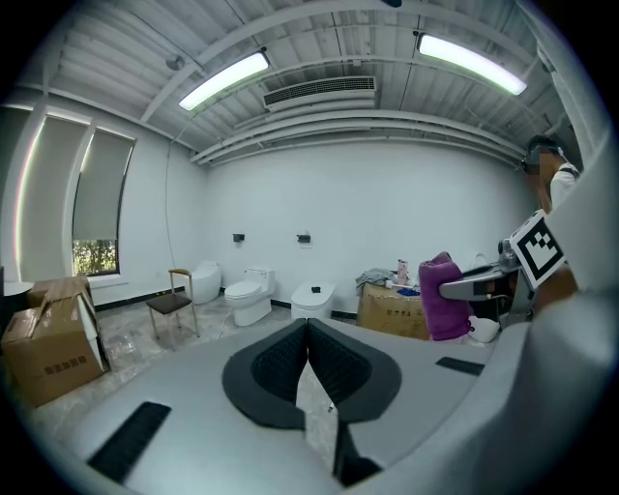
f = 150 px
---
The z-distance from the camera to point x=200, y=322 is 1.45 m.
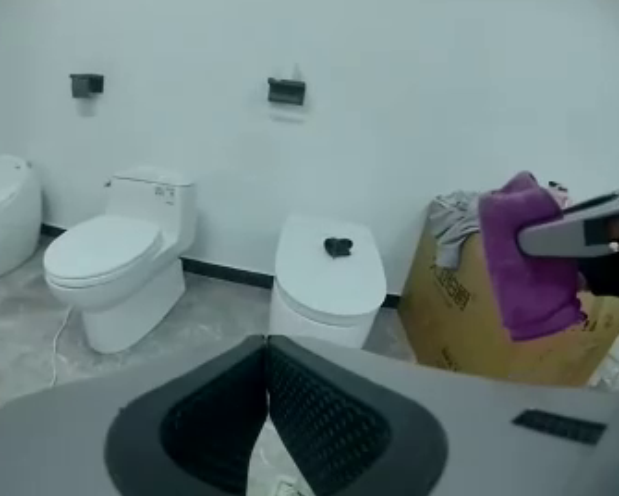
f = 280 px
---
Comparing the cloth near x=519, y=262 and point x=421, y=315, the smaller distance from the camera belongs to the cloth near x=519, y=262.
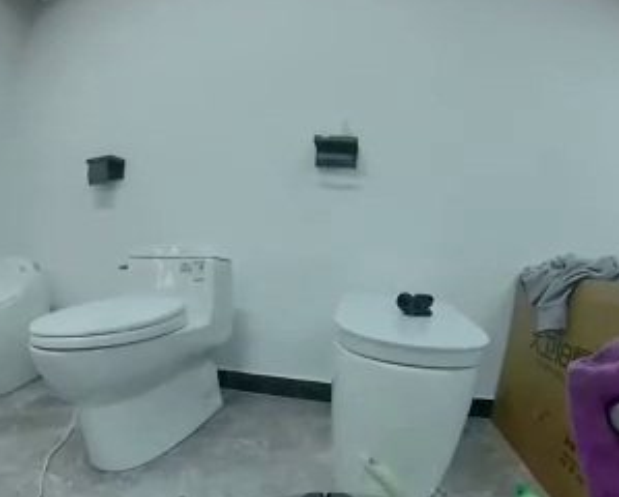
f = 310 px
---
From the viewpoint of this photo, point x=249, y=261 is 1.38 m away.
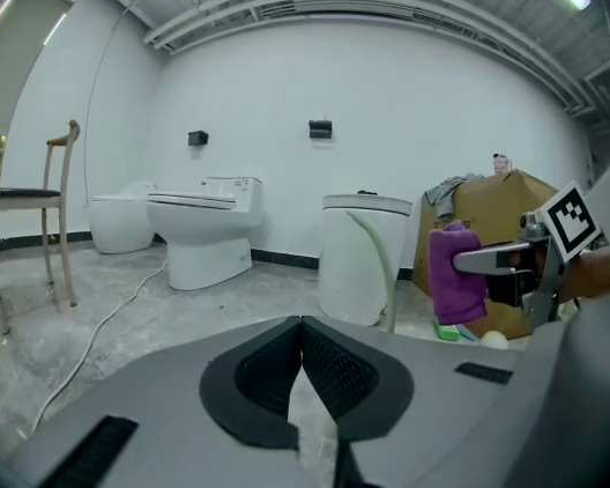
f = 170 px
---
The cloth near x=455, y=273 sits 0.19 m from the camera.
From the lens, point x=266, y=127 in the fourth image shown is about 1.24 m away.
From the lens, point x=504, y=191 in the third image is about 1.21 m away.
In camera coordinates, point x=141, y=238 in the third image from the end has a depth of 0.92 m.
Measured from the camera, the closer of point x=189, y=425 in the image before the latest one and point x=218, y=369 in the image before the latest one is point x=189, y=425 in the image before the latest one.
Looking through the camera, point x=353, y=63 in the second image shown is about 1.13 m away.
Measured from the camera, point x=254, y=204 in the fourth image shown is 1.06 m away.
